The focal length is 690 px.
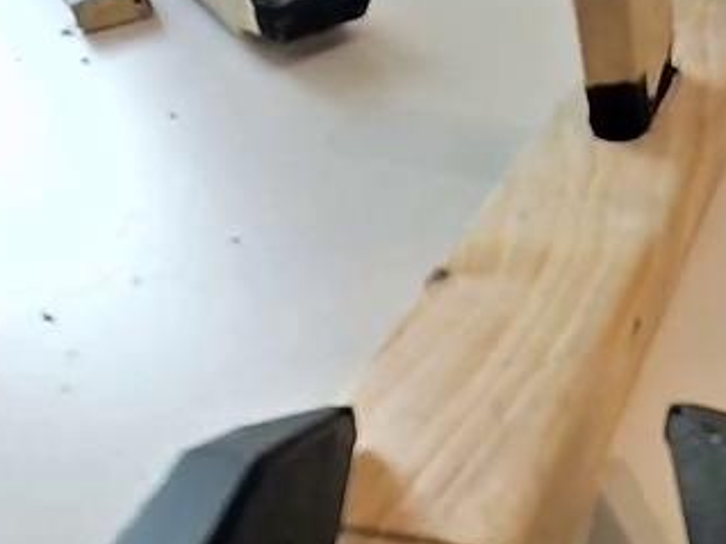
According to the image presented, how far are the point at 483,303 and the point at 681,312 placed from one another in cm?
4.7

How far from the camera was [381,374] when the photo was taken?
0.117 metres

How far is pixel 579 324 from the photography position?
115 millimetres

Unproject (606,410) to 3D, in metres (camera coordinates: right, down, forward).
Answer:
(0.042, 0.024, 0.114)

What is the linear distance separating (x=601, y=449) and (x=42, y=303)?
0.135m

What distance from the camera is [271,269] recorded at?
17.3cm

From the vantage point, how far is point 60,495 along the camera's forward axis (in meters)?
0.137

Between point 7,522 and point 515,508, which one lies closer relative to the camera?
point 515,508

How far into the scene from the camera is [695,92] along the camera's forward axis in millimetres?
159

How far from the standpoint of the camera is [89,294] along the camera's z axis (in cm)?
18.0

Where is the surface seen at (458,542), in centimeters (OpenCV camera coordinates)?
(1.3, 3.7, 8.9)

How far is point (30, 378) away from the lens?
16.2 centimetres

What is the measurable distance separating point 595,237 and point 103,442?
0.343 ft

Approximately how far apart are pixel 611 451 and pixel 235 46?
0.666 ft

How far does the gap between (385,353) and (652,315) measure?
53 mm

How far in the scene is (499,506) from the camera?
92 millimetres

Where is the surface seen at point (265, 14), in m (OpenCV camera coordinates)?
(-0.028, -0.077, 0.240)

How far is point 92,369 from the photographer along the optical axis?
0.160 metres

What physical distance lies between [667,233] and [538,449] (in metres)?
0.058
